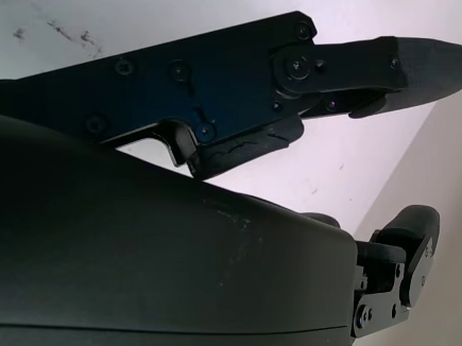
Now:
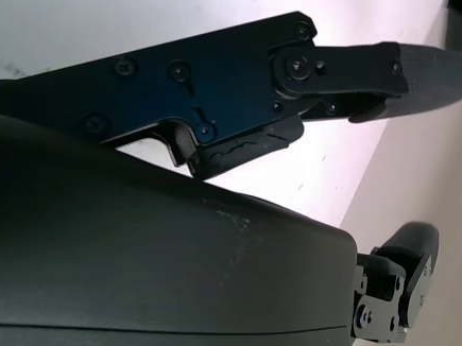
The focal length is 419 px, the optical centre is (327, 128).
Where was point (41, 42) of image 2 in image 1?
[85, 8]
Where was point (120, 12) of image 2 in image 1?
out of view
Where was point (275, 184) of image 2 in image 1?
[290, 181]
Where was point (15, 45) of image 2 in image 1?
[61, 6]
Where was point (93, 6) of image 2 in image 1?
out of view
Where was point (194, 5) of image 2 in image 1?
out of view
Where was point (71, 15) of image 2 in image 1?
out of view
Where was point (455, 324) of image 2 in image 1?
out of view
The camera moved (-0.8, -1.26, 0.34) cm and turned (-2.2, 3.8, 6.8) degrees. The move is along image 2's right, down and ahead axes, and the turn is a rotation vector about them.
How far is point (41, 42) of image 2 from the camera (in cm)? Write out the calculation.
Same point in image 1: (85, 8)
Lens distortion: small
Without the rotation = (85, 8) rotated by (2.2, -3.8, -6.8) degrees = (29, 18)
Shift in y = 18 - 42 = -24 px
Pixels from centre = 18 - 128 = -110 px
Depth = (focal length * move down - pixels from centre * move ahead) / shift = (419 * (-1.26) - (-110) * 0.34) / (-24) = (-527.94 - (-37.4)) / (-24) = -490.54 / (-24) = 20.4 cm
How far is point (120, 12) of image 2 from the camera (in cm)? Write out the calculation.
Same point in image 1: out of view, so can't triangulate
Depth by eye: about 22.8 cm
